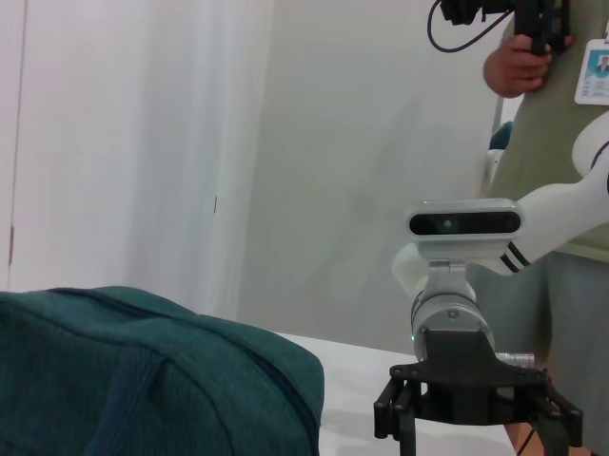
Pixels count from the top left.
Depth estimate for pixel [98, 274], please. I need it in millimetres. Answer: 866
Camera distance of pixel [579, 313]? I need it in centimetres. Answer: 93.5
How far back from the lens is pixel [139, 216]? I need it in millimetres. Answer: 974
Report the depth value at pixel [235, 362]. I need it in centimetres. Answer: 23.4
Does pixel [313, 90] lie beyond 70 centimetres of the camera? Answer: yes
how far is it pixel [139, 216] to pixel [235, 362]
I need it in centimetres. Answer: 78.2
